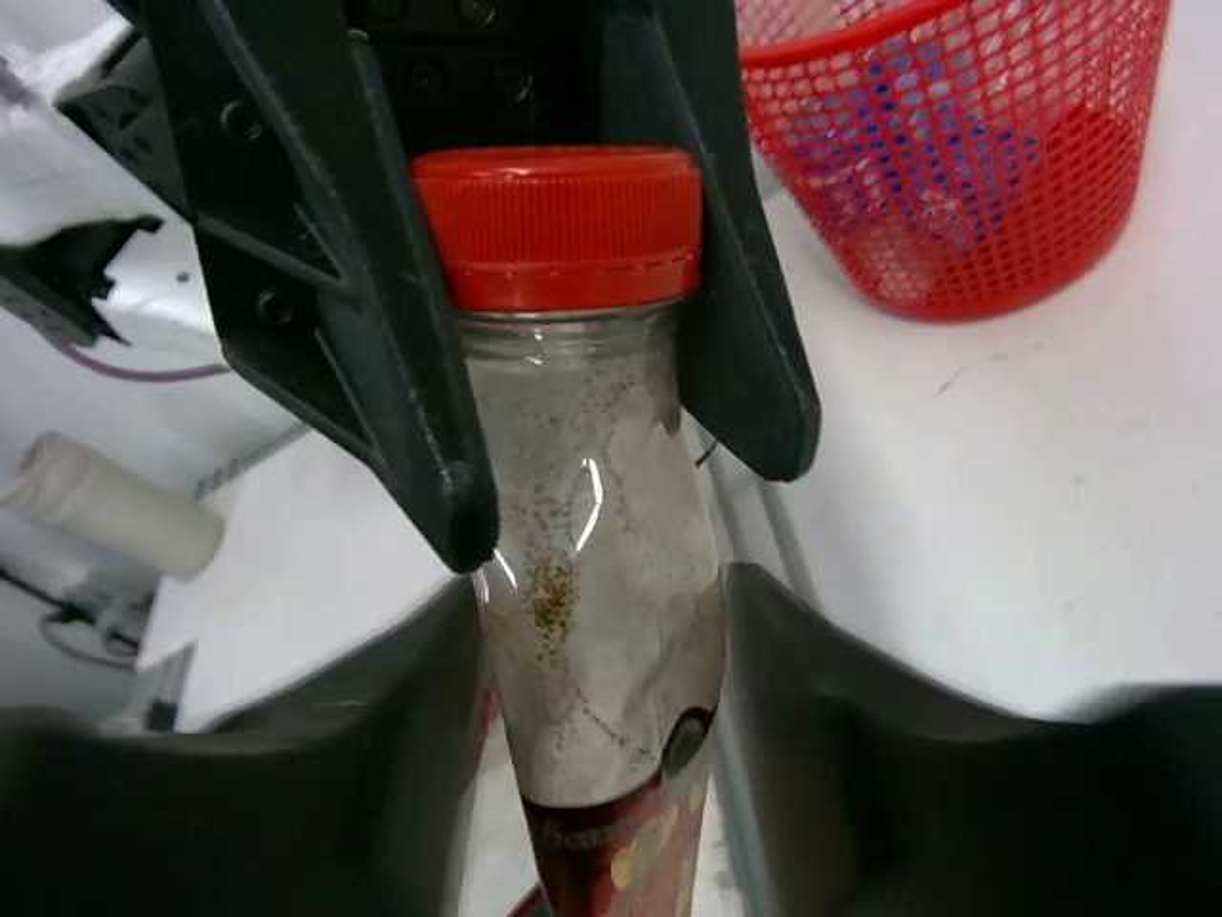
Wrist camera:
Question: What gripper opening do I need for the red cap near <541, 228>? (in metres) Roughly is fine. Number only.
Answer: 0.02

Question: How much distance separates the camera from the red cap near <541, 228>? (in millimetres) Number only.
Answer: 91

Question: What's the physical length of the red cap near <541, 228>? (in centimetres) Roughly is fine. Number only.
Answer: 4

